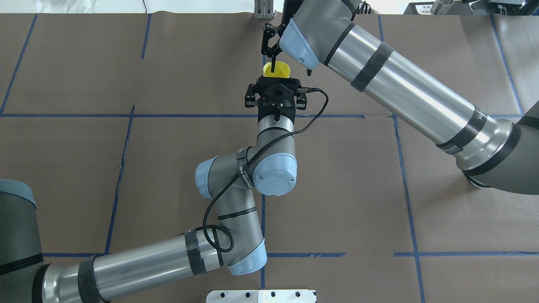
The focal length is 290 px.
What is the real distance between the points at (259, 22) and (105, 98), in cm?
56.4
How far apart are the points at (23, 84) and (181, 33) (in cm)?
51.9
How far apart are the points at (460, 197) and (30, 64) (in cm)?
136.9
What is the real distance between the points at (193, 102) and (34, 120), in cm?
47.8
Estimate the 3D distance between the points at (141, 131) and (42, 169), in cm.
28.5
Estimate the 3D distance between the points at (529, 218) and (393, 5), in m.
0.882
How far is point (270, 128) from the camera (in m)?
0.556
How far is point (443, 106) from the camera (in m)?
0.419
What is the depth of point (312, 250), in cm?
76.3
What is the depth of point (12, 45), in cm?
98.2
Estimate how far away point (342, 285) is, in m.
0.733
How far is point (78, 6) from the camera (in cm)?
115.6
